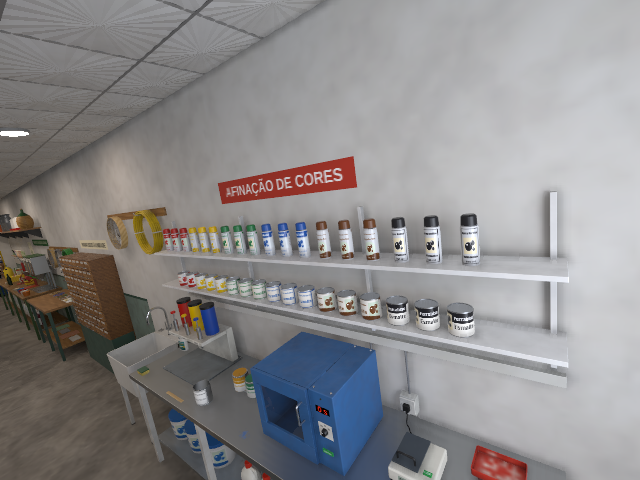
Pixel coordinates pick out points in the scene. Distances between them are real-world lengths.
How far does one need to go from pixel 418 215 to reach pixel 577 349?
0.80m

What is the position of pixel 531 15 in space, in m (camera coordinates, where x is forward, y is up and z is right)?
(1.026, 0.761, 0.717)

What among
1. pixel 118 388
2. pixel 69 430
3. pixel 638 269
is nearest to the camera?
pixel 638 269

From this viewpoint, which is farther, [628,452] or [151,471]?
[151,471]

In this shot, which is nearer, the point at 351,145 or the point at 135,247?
the point at 351,145

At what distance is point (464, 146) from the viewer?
123.9 centimetres

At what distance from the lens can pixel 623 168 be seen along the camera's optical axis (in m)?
0.98

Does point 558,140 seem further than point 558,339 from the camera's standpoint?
No

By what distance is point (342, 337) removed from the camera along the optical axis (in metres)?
1.89

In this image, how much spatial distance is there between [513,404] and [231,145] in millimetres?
2166

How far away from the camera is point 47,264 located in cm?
623.1

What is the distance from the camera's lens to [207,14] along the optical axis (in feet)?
4.66

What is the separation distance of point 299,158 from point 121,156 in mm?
2455

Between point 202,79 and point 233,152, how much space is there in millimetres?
562

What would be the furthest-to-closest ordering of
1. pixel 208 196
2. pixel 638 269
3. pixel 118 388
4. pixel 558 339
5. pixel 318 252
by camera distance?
pixel 118 388
pixel 208 196
pixel 318 252
pixel 558 339
pixel 638 269

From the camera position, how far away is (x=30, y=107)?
222.2 cm

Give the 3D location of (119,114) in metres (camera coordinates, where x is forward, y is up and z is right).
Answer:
(2.677, 1.110, -1.774)

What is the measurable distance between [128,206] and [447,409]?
3551 millimetres

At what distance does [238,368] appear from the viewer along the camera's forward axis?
219.9cm

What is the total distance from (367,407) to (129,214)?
3.17m

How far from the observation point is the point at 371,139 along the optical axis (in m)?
1.47

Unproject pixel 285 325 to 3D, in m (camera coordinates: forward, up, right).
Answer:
(2.201, -0.622, -0.251)

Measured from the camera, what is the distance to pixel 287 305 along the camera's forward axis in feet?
6.07
